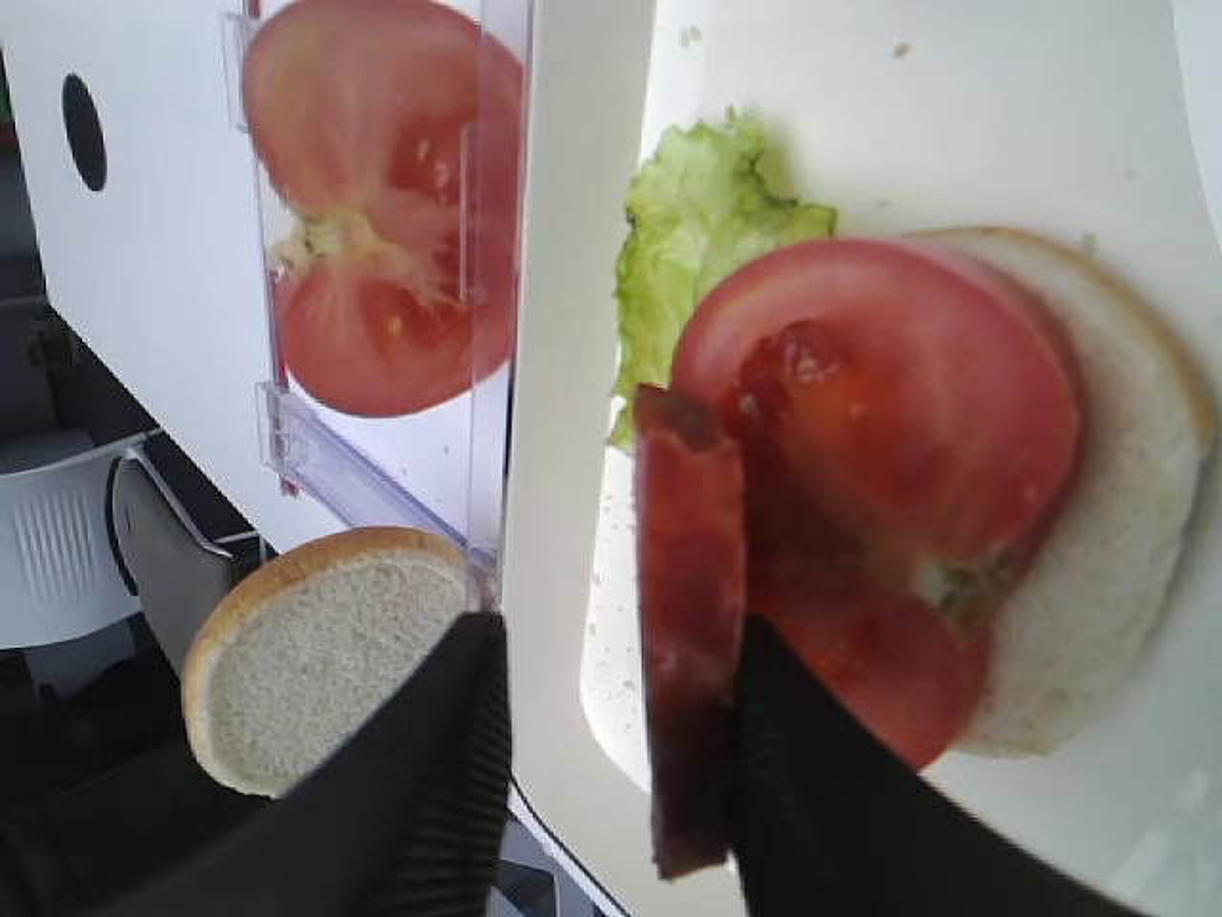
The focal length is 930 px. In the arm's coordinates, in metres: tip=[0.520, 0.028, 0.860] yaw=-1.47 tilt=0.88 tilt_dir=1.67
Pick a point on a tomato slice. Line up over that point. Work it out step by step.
Tomato slice: pixel (363, 90)
Where the gripper would land: (851, 566)
Gap right in the picture ≈ -0.114 m
Gap up in the picture ≈ 0.068 m
Picture right, in the arm's axes = (cos(yaw), sin(yaw)) = (cos(-1.47), sin(-1.47)) = (0.101, -0.995)
Picture up, in the arm's axes = (-sin(yaw), cos(yaw)) = (0.995, 0.101)
Move = gap right · picture right + gap up · picture up = -0.114 · (0.101, -0.995) + 0.068 · (0.995, 0.101) = (0.056, 0.120) m
Goal = tip + move = (0.520, 0.028) + (0.056, 0.120) = (0.576, 0.148) m
Distance to move = √(0.056² + 0.120²) = 0.132 m
Lined up to begin with (within 0.02 m)? 0.132 ≥ 0.02, so no
